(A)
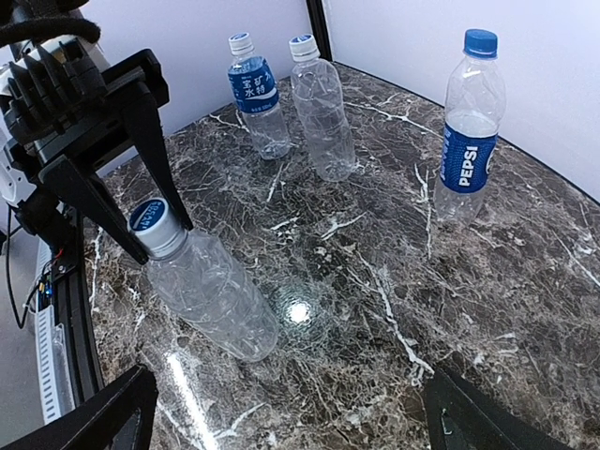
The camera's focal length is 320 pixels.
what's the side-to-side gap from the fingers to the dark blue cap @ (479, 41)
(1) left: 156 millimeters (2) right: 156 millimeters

(2) right: 156 millimeters

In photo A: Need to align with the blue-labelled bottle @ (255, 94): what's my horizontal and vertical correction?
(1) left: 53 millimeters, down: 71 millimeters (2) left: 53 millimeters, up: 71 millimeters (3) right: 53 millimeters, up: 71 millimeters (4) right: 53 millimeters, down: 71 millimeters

(2) left: 53 millimeters, up: 71 millimeters

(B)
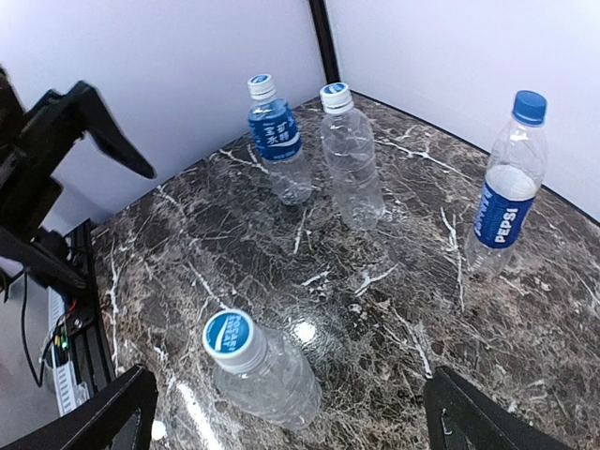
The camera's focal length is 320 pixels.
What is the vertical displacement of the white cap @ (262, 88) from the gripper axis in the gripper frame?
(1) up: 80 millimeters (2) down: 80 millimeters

(1) up: 80 millimeters

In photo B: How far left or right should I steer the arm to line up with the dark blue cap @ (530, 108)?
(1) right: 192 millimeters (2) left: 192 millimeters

(1) right: 192 millimeters

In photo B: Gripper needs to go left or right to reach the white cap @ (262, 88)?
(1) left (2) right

(1) left

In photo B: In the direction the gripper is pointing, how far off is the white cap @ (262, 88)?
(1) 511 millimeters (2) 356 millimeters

(2) 356 millimeters

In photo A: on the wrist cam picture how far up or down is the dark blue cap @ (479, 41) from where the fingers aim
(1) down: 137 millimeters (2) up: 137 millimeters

(2) up: 137 millimeters

